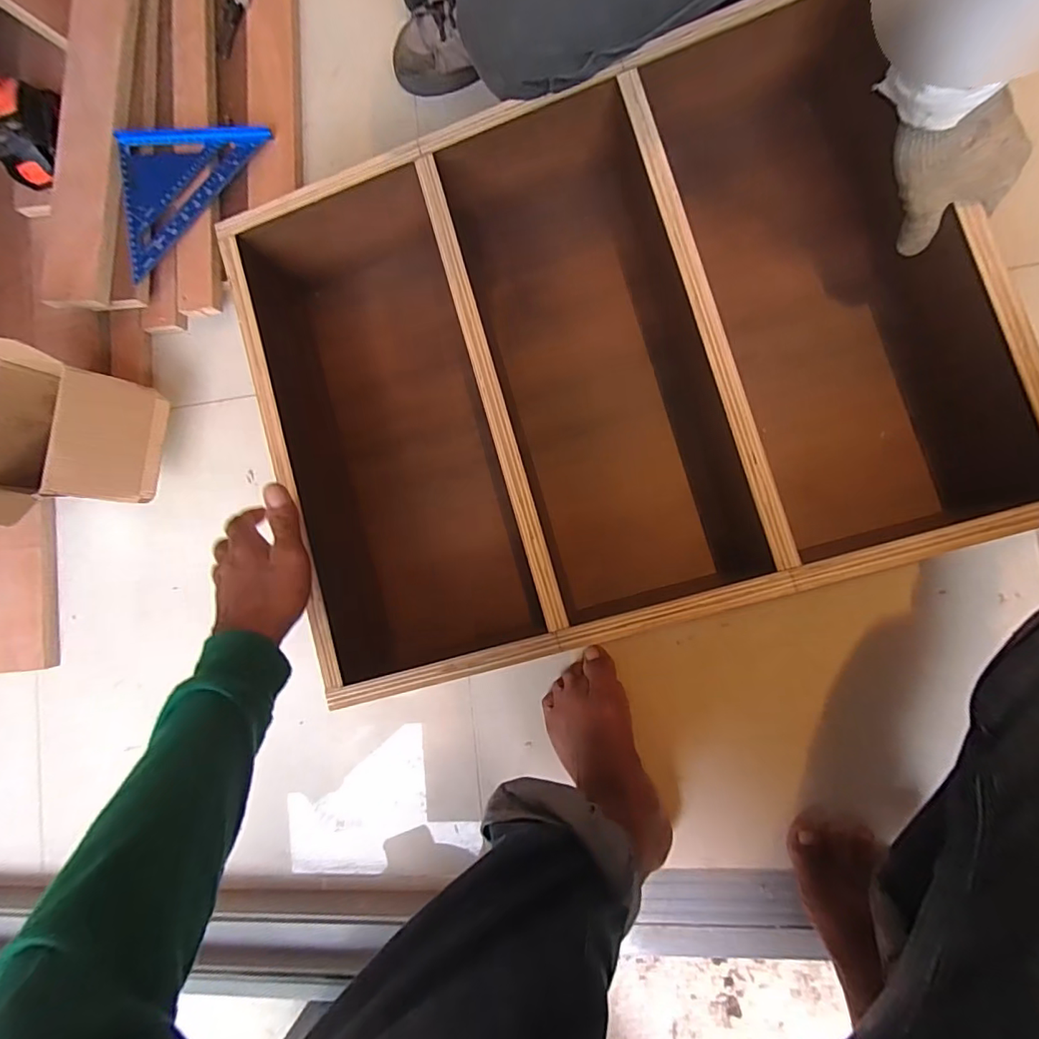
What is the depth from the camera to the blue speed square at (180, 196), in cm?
63.5
